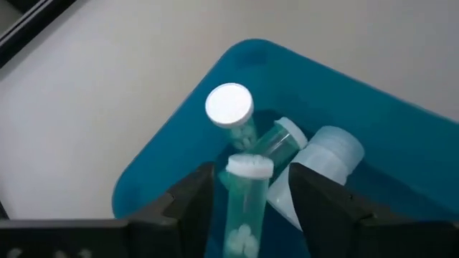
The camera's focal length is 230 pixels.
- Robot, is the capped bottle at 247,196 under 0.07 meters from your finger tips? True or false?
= true
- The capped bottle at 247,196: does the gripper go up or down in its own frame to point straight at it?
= down
